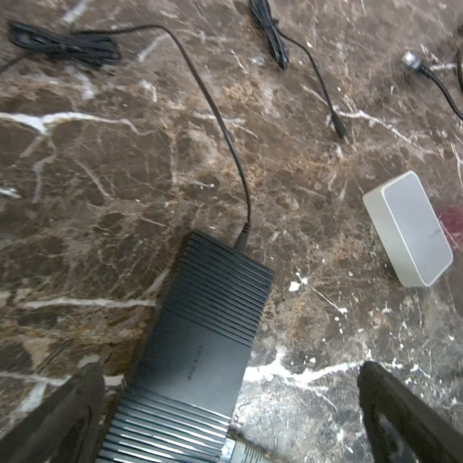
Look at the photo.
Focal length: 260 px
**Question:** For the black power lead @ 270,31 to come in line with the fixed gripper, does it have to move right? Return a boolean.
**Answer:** False

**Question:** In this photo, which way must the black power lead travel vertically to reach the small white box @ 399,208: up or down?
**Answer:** Down

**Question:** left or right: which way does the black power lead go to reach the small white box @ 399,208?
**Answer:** Right

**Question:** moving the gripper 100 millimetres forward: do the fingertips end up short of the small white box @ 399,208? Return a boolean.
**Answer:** True

